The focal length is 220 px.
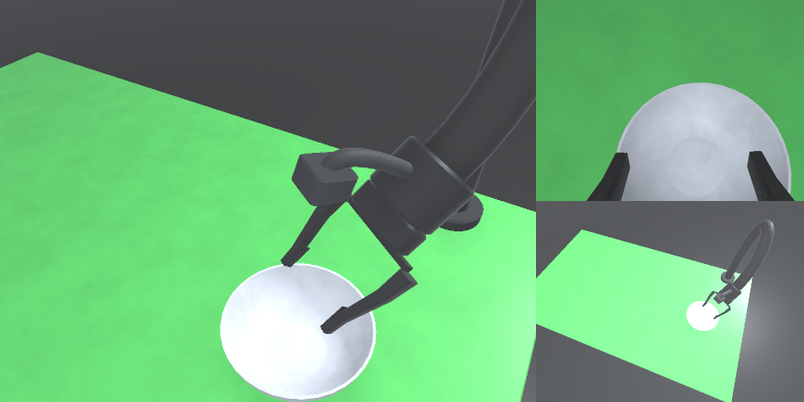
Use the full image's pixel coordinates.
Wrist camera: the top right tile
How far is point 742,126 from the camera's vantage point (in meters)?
0.26

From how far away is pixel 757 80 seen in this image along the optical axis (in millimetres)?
309

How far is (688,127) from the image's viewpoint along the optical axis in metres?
0.28

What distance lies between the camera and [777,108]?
300 millimetres

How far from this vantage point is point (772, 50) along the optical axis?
1.058ft

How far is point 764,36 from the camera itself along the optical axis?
12.93 inches

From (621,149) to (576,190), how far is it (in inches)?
3.76

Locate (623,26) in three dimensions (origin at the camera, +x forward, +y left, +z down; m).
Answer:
(0.326, 0.068, -0.107)

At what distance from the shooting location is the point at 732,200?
25.6 cm

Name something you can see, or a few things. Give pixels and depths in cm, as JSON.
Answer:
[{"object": "bowl", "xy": [699, 165], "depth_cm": 27.4}]

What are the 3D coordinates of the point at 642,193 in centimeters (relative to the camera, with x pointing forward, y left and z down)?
(24.4, 3.0, 10.1)

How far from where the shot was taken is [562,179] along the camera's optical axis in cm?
27.0

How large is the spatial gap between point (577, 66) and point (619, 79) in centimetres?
6.1
